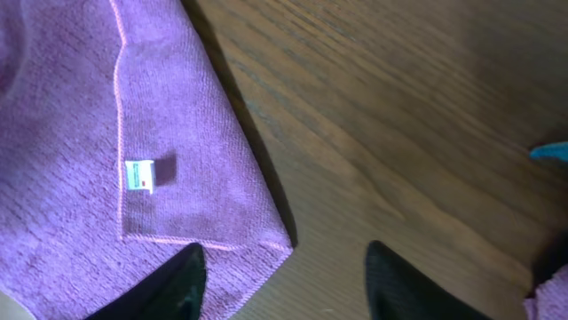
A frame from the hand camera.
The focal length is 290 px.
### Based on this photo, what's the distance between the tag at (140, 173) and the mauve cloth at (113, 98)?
2.4 in.

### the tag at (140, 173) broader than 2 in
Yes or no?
No.

